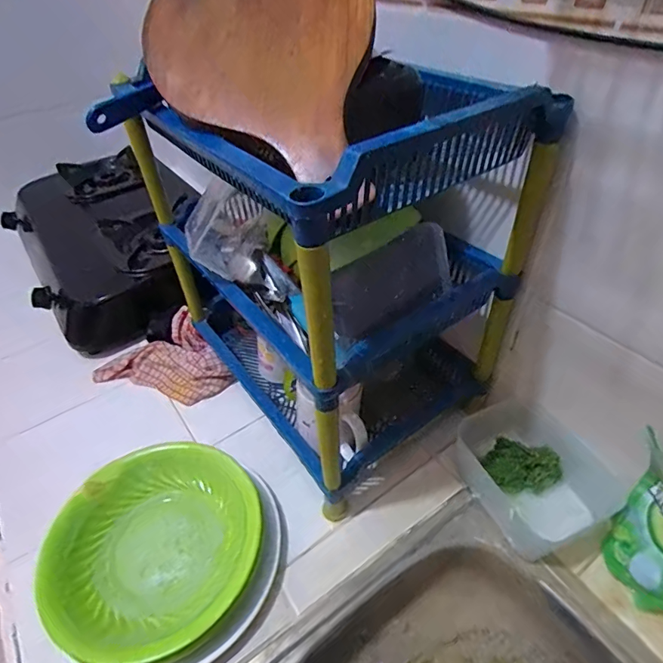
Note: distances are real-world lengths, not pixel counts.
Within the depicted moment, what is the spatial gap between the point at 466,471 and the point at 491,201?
0.33m

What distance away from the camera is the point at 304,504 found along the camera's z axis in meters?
0.56

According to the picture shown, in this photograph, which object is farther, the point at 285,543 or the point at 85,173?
the point at 85,173

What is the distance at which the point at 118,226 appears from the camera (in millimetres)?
893

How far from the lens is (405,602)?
0.55m

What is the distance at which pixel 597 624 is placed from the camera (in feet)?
1.55

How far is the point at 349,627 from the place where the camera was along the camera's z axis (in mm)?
518

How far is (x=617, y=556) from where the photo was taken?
0.48 metres

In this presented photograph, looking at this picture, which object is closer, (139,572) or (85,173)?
(139,572)

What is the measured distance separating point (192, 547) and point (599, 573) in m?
0.45

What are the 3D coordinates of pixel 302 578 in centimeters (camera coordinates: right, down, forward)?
(-3.3, 27.7, 50.0)

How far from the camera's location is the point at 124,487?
0.54 meters

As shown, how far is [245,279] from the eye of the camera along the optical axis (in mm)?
505

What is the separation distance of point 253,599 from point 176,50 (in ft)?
1.66

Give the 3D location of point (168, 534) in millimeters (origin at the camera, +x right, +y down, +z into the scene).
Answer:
(-187, 233, 513)

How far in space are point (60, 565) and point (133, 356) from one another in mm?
348

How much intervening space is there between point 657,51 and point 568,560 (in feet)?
1.63

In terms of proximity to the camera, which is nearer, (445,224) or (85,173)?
(445,224)

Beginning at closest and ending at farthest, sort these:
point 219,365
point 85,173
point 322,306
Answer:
1. point 322,306
2. point 219,365
3. point 85,173

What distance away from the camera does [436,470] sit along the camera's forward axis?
58.8cm

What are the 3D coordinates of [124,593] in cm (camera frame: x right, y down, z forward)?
(-21.7, 27.5, 46.9)

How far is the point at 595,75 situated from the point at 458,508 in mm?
469

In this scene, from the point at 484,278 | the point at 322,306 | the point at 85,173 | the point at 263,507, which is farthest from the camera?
the point at 85,173
